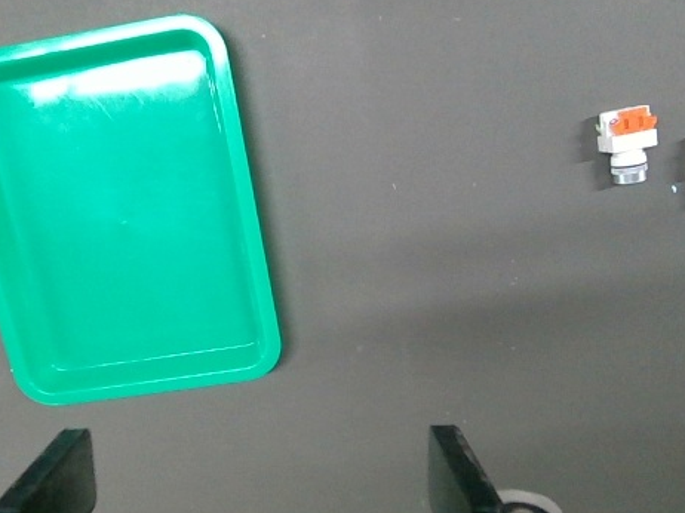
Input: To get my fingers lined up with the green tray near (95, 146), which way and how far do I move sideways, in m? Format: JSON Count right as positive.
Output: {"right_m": -0.178}
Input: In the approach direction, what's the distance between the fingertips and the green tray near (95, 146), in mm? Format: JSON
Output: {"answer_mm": 376}
